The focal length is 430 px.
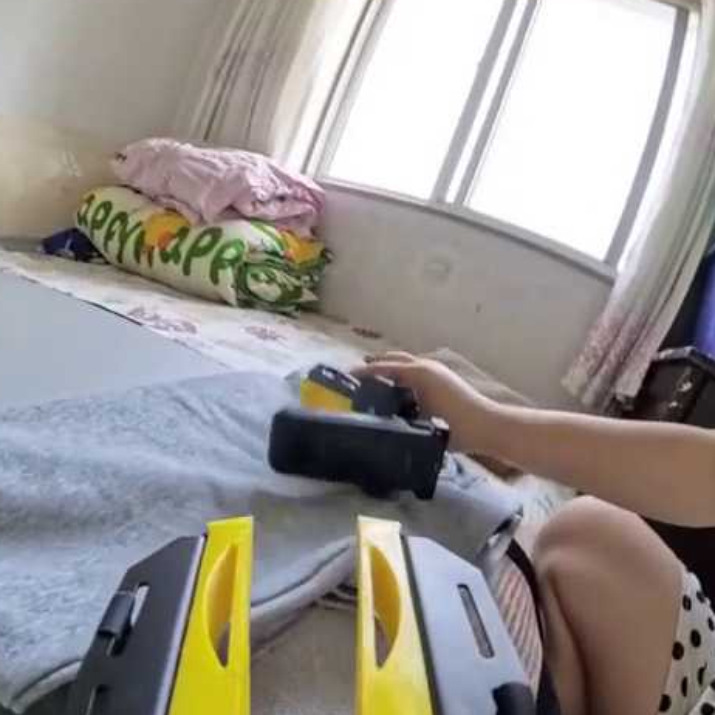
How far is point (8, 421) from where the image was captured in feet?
1.04

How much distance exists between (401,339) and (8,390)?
1.74 m

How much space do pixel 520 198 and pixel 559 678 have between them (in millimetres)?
2080

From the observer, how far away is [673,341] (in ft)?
4.09

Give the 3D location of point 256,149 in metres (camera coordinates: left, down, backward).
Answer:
(0.506, -1.168, -2.292)

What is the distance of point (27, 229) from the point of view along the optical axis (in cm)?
197.6

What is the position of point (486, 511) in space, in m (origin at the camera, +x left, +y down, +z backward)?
(-0.132, 0.145, -0.402)

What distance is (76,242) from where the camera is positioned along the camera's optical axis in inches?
76.36

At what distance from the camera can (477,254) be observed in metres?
1.90

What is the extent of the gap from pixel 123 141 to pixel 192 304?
167.4 cm

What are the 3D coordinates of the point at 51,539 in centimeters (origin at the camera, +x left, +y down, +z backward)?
(20.1, 10.4, -21.9)

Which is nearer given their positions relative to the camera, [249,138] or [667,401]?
[667,401]

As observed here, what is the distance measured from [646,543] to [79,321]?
1042 millimetres

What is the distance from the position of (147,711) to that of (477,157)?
2.42m

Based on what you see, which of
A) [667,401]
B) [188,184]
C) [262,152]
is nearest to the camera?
[667,401]

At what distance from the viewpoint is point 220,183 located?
1681 millimetres

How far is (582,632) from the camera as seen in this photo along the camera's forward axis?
42.8 cm

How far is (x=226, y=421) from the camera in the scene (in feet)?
1.55

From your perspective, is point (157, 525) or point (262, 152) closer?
point (157, 525)

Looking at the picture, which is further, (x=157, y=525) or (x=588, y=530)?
(x=588, y=530)

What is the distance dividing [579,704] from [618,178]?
2166 mm

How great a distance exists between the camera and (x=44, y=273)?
1363mm

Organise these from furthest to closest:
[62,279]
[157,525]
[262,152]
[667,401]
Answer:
[262,152]
[62,279]
[667,401]
[157,525]
